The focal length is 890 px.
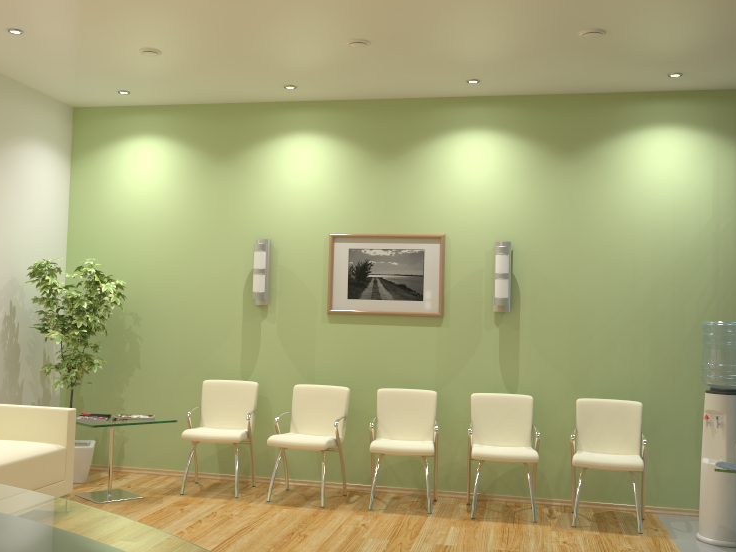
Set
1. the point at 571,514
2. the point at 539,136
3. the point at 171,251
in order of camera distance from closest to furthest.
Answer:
the point at 571,514 → the point at 539,136 → the point at 171,251

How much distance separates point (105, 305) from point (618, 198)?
448cm

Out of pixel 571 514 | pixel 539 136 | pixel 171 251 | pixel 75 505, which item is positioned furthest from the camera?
pixel 171 251

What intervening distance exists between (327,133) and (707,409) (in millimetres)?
3759

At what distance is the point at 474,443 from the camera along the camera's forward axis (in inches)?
279

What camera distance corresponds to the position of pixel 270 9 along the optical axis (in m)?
5.46

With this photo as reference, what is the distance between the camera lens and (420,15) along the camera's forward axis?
5.53 metres

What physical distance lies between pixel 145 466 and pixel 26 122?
3.19 metres

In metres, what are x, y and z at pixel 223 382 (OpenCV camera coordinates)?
(-1.25, 0.92, 7.63)

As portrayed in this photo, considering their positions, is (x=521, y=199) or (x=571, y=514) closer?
(x=571, y=514)

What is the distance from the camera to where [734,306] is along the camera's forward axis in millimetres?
7068

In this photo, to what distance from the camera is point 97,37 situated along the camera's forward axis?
19.9 feet

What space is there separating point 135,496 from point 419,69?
13.0ft

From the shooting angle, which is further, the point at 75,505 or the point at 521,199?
the point at 521,199

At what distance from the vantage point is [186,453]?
25.7 ft

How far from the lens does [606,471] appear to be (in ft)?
23.5

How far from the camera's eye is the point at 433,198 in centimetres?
754

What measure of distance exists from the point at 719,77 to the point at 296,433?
4.32 metres

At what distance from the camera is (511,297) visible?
738 cm

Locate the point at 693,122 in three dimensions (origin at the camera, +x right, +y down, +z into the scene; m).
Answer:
(2.59, -1.22, 7.19)

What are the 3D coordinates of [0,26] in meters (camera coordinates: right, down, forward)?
(-2.49, -1.69, 5.86)

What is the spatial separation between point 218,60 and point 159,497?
11.2 feet

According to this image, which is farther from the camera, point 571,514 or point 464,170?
point 464,170
